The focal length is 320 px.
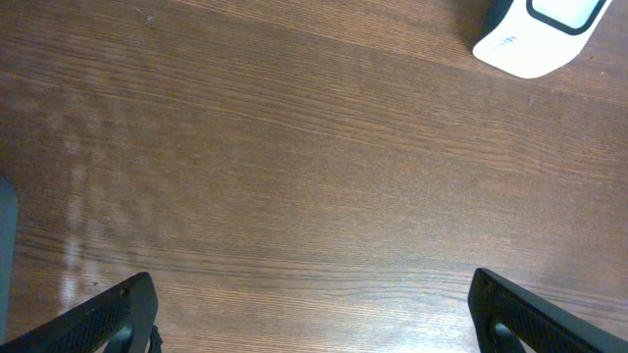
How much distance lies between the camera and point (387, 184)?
1.154ft

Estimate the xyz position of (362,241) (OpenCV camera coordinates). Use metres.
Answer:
(0.053, 0.071, 0.349)

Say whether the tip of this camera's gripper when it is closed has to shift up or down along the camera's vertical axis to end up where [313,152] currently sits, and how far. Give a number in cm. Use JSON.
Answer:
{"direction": "up", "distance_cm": 6.0}

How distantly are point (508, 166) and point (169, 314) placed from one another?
1.345 ft

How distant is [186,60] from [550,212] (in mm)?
451

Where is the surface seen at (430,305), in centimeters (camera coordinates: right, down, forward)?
(13.3, 14.7, 36.3)

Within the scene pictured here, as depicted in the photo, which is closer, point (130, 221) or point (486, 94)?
point (130, 221)

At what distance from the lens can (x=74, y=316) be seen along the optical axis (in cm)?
6.7

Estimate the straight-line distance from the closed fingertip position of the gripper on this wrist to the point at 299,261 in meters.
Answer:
0.25

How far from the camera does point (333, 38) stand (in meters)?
0.34

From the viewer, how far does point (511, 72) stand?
0.37 meters

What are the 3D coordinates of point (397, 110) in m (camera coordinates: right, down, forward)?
(0.092, -0.074, 0.352)

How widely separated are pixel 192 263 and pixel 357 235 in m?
0.17

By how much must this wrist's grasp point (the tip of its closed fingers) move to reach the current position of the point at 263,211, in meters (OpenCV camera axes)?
(-0.052, 0.002, 0.236)

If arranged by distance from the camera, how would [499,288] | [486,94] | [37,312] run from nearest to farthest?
[499,288] < [37,312] < [486,94]

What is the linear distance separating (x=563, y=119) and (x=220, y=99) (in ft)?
1.33

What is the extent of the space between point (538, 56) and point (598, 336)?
35.5 centimetres

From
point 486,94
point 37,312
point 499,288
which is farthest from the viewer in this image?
point 486,94

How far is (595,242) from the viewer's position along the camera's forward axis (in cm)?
39.5

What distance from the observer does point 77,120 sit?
30.3 cm

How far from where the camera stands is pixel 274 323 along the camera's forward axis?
1.101 feet

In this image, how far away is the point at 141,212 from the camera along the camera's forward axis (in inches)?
12.34

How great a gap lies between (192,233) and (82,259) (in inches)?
4.15

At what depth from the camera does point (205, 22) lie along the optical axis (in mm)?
319

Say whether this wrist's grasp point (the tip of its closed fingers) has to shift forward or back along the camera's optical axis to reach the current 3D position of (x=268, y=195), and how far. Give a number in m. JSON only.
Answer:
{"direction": "forward", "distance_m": 0.237}

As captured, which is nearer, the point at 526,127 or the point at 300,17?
the point at 300,17

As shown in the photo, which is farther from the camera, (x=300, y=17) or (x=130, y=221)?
(x=300, y=17)
